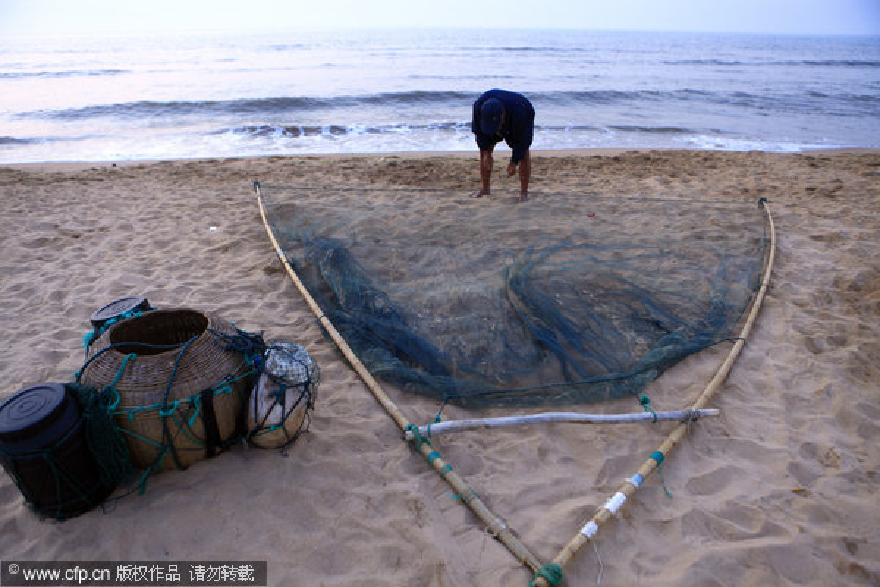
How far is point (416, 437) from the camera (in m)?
2.248
